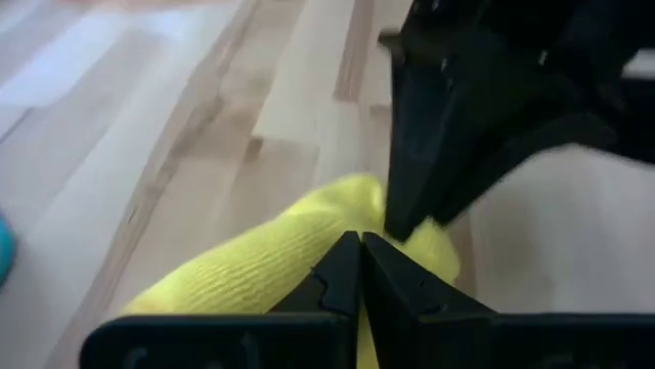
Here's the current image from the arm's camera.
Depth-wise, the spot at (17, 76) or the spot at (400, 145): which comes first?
The spot at (400, 145).
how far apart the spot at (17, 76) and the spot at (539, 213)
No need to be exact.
~0.35 m.
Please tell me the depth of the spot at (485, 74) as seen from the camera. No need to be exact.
~0.10 m.
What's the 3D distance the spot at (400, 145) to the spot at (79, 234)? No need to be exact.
~0.16 m.
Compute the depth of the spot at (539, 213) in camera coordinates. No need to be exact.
~0.18 m.
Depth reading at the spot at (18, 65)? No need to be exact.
~0.24 m.
